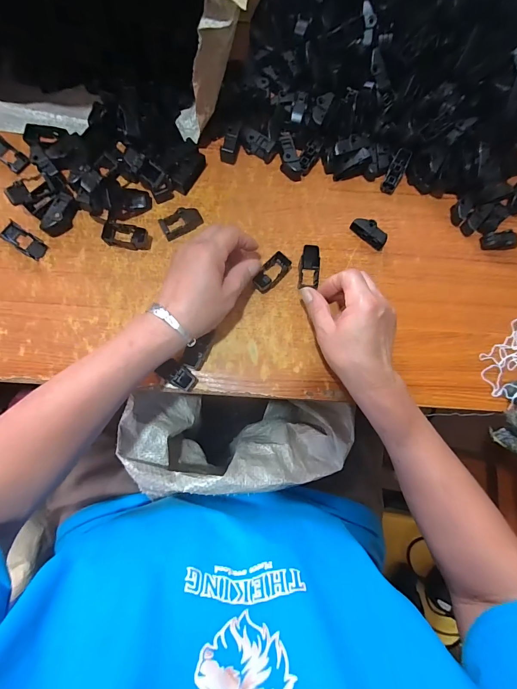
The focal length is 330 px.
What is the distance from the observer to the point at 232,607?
0.234 m

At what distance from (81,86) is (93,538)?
50.8 cm

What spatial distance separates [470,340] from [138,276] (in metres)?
0.404

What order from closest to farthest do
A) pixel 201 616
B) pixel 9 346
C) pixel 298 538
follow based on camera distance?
pixel 201 616
pixel 298 538
pixel 9 346

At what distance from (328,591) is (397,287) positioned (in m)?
0.318

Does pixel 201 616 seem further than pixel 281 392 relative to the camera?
No

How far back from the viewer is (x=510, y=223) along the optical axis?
428 mm

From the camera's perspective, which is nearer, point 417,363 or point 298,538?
point 298,538

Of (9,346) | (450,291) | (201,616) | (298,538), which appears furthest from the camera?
(450,291)

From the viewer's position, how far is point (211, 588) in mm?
241

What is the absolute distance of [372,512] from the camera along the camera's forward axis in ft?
1.481

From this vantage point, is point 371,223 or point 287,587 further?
point 371,223

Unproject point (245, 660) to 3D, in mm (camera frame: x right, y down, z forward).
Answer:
(-8, 194, 203)

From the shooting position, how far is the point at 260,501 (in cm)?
39.3

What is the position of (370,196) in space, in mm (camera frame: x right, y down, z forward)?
(142, -189, 421)

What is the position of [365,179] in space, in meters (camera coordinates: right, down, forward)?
(0.138, -0.212, 0.424)

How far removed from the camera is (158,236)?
1.297 feet

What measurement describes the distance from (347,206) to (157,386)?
32.0cm

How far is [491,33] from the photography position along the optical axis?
1.218 ft

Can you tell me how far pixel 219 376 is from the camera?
0.374 metres

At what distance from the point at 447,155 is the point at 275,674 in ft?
1.703

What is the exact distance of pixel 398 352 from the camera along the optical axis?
39.2 centimetres

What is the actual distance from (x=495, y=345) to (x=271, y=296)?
277 millimetres
